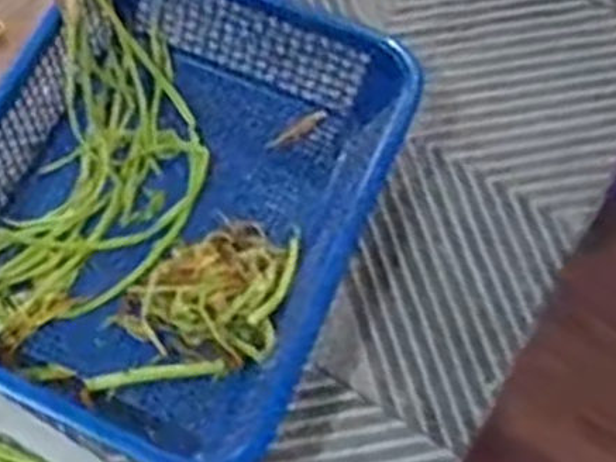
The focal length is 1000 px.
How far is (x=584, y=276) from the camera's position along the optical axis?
2.318 feet

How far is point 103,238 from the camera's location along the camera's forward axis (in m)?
0.683

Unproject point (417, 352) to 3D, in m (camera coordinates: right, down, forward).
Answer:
(0.072, 0.083, 0.714)

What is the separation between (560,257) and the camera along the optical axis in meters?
0.762

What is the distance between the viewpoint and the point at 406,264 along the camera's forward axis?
73.5 cm

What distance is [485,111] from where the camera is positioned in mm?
831

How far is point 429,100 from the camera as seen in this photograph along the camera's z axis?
0.814 m

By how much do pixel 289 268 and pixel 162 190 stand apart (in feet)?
0.351

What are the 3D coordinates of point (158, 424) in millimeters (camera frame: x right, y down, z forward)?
(-96, 126, 643)

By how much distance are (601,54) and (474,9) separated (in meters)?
0.105

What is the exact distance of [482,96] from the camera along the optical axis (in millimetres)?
834

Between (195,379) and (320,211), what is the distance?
0.506 ft

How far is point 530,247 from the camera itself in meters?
0.763

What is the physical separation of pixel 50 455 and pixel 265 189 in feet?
0.814

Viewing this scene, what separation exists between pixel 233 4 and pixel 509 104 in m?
0.246

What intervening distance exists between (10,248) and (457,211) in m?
0.325

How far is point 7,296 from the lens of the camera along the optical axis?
2.141 ft

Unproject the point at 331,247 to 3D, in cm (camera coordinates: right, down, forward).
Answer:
(1.5, 1.1, 72.4)
